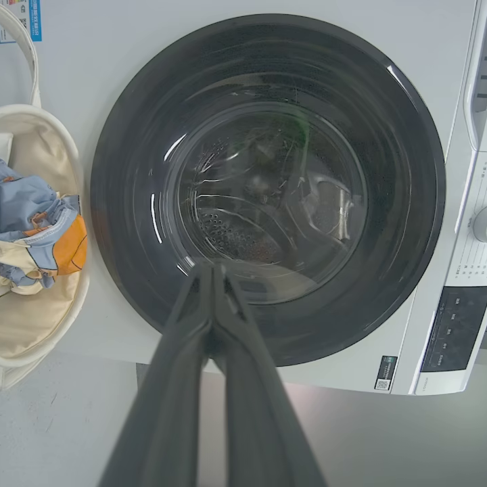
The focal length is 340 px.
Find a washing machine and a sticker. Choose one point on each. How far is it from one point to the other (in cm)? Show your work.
Washing machine: pixel (305, 132), depth ≈ 48.5 cm
Sticker: pixel (389, 360), depth ≈ 56.5 cm
Gap in the image plane ≈ 39.7 cm
Depth gap = 56.5 - 48.5 = 8.0 cm
Distance = √(gap in the image plane² + depth gap²) = √(39.7² + 8.0²) = 40.5 cm
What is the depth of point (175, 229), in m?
0.548
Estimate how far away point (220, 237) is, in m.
0.555
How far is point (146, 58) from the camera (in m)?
0.462
